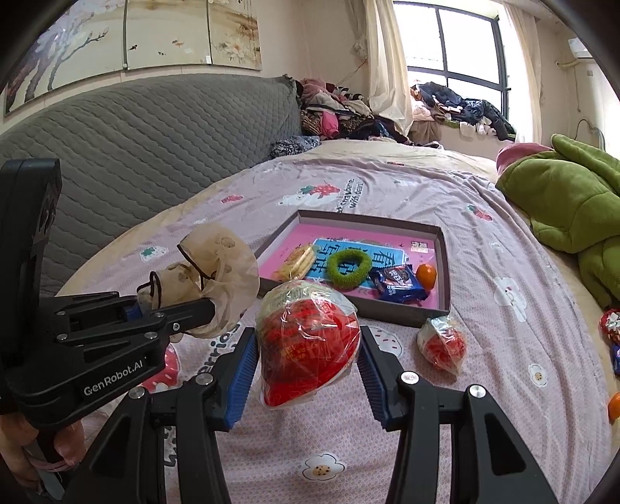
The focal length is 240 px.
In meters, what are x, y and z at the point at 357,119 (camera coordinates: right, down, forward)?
(0.412, -1.254, 1.647)

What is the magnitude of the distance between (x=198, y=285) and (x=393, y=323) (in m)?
0.230

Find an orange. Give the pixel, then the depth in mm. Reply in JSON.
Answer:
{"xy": [426, 275], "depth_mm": 293}

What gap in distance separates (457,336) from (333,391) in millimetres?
134

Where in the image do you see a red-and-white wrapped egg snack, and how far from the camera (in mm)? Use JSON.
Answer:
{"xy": [306, 341], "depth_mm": 97}

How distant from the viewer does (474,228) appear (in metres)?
0.422

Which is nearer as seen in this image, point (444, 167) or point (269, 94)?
point (444, 167)

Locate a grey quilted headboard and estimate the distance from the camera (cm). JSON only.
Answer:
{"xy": [136, 144], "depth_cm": 57.2}

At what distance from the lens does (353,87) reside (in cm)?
197.5

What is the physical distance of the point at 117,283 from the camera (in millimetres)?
374

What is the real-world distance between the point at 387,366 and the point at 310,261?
11.02 inches

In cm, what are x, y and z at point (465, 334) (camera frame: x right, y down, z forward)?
(19.6, 7.8, 24.1)

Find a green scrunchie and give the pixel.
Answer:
(347, 268)

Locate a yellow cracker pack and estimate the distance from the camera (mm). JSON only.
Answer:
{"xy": [298, 260], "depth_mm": 343}

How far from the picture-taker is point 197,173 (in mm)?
848

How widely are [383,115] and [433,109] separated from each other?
30.90 inches

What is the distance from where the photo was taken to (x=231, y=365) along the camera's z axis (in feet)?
0.282

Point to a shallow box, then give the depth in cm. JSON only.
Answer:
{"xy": [446, 271], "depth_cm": 30.9}

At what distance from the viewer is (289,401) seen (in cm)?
9.5

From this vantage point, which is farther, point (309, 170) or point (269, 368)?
point (309, 170)

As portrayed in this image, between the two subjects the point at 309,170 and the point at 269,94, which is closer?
the point at 309,170

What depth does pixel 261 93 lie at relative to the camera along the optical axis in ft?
3.804

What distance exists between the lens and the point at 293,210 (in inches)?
22.05
